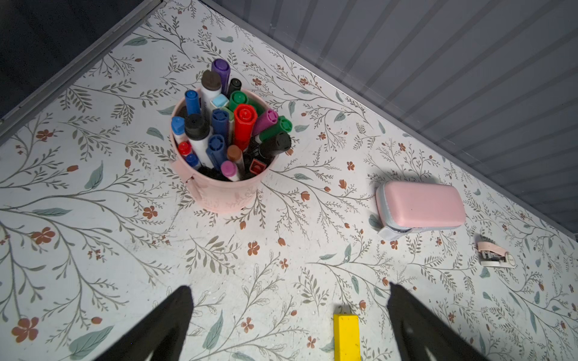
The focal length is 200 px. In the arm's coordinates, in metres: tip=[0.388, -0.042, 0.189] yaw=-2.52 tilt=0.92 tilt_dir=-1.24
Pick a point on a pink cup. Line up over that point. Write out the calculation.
Pink cup: at (215, 201)
Going straight down, the gripper lands at: (239, 280)
Offset right in the picture: about -0.038 m
Offset up in the picture: about 0.073 m
Picture right, in the arm's axes = (cos(yaw), sin(yaw)) = (cos(-2.52), sin(-2.52)) = (-0.813, -0.582)
Picture up, in the arm's axes = (-sin(yaw), cos(yaw)) = (0.582, -0.813)
Move = offset right * picture right + offset up * picture up = -0.038 * (-0.813, -0.582) + 0.073 * (0.582, -0.813) = (0.073, -0.037) m
Goal = tip + move = (0.388, -0.042) + (0.073, -0.037) = (0.461, -0.079) m
Distance to move = sqrt(0.073^2 + (-0.037)^2) = 0.082 m
Lined up already (within 0.02 m)? 0.082 >= 0.02, so no
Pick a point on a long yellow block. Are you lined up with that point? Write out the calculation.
Long yellow block: at (346, 322)
Going straight down, the gripper lands at: (239, 280)
Offset right in the picture: about 0.134 m
Offset up in the picture: about -0.047 m
Picture right, in the arm's axes = (cos(yaw), sin(yaw)) = (cos(-2.52), sin(-2.52)) = (-0.813, -0.582)
Picture up, in the arm's axes = (-sin(yaw), cos(yaw)) = (0.582, -0.813)
Move = offset right * picture right + offset up * picture up = 0.134 * (-0.813, -0.582) + (-0.047) * (0.582, -0.813) = (-0.136, -0.040) m
Goal = tip + move = (0.388, -0.042) + (-0.136, -0.040) = (0.252, -0.082) m
Distance to move = sqrt((-0.136)^2 + (-0.040)^2) = 0.142 m
Lined up (within 0.02 m)? 0.142 >= 0.02, so no
